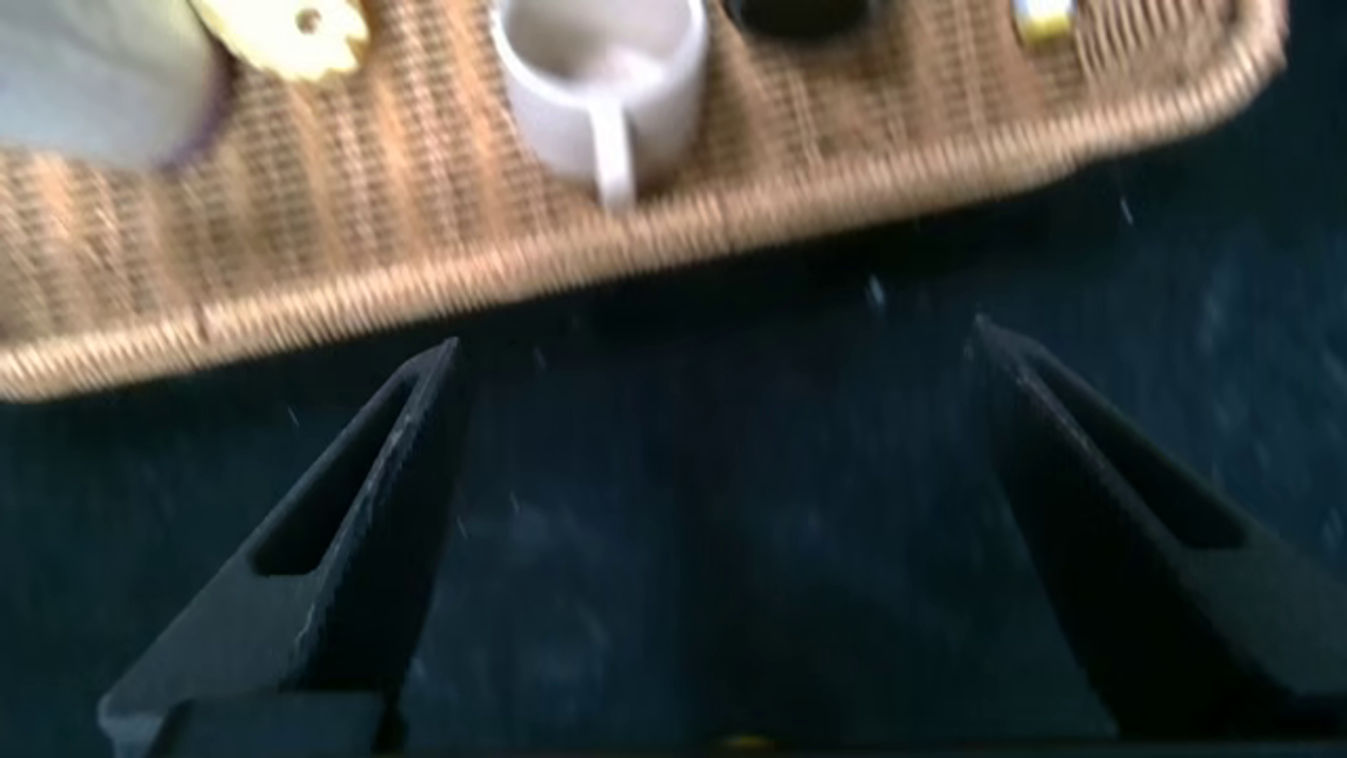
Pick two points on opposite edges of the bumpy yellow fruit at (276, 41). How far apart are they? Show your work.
Physical size: about 4.4 cm
Opposite edges: (222, 41), (367, 41)
Size in pixels = 367 - 222 = 145 px
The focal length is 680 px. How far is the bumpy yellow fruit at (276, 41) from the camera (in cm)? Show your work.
Distance = focal length * physical size / size in pixels = 680 * 4.4 / 145 = 20.6 cm
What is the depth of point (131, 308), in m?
0.23
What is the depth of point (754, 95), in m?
0.22
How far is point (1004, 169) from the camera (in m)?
0.16
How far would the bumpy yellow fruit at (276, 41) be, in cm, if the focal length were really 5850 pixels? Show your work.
Distance = focal length * physical size / size in pixels = 5850 * 4.4 / 145 = 177.5 cm
